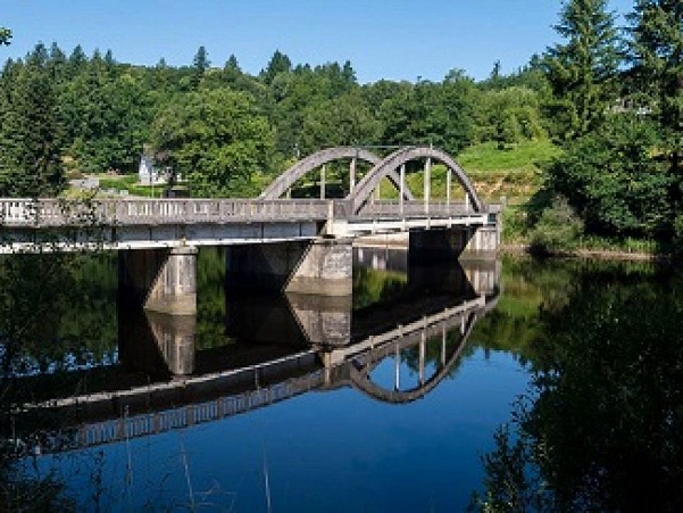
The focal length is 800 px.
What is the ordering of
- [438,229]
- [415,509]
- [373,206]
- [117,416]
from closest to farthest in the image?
[415,509] < [117,416] < [373,206] < [438,229]

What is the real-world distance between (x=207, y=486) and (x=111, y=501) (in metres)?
2.37

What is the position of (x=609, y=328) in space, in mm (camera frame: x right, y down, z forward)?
(4738, 1266, 14310)

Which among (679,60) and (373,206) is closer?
(373,206)

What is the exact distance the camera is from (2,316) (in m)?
11.4

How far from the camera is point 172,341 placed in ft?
95.2

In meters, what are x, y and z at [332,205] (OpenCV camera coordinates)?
(-0.45, -2.50, 39.19)

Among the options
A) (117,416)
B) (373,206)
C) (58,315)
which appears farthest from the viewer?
(373,206)

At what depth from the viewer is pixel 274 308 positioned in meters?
37.1

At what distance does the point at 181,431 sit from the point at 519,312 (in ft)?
78.2

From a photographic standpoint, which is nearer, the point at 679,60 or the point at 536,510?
the point at 536,510

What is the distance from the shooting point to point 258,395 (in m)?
22.2

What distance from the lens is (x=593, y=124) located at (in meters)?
71.6

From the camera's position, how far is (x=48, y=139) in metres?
68.9

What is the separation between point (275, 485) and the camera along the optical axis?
16.6m

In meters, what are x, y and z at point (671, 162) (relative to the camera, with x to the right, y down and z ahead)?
(23.78, -6.81, 58.55)

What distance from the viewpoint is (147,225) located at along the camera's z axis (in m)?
30.3

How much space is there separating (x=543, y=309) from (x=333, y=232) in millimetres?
10978

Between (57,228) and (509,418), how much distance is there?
13.6 metres

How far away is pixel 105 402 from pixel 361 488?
313 inches

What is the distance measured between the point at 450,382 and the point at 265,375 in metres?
6.05

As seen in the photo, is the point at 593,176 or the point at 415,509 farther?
the point at 593,176

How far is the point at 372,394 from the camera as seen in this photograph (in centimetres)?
2414
